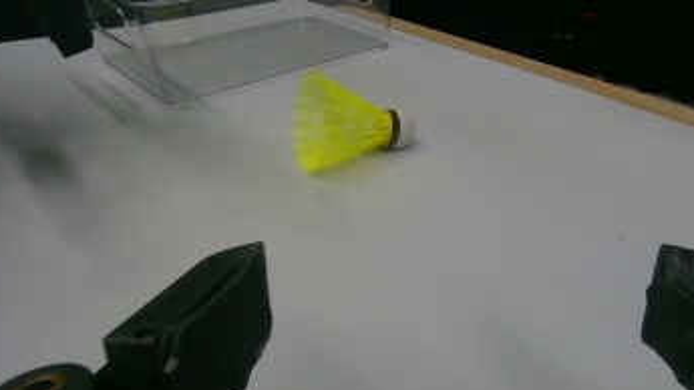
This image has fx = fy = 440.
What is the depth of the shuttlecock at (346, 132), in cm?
29.5
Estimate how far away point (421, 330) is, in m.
0.20
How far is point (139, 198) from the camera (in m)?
0.27
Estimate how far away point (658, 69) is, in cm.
127.1
